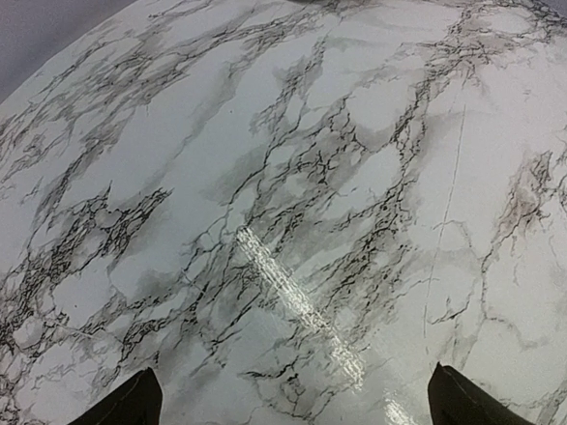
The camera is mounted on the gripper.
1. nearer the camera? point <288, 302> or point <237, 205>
Point <288, 302>.
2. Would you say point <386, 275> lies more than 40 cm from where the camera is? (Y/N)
N.
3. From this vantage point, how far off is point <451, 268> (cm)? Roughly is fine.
18 cm.
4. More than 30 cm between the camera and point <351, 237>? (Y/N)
N.
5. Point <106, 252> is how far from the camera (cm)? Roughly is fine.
21 cm.
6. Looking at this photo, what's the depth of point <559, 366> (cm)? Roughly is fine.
14 cm.
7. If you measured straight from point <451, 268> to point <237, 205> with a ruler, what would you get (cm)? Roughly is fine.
14 cm.
